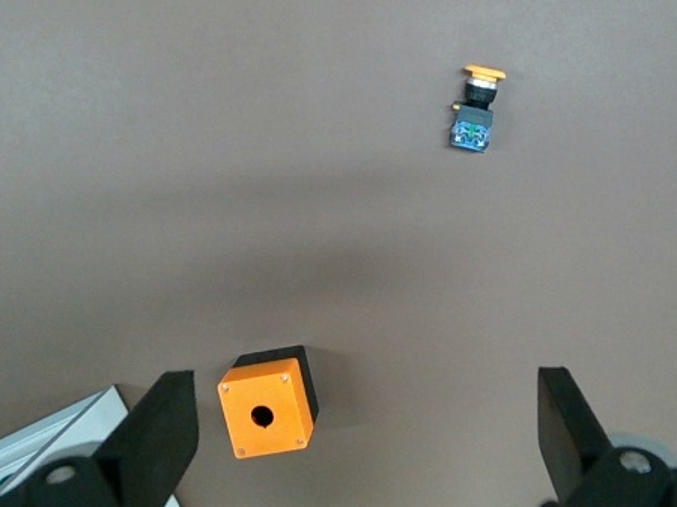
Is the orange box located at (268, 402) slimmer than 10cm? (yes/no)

Yes.

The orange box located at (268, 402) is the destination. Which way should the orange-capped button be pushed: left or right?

Left.

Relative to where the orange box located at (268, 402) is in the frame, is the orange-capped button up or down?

Up.

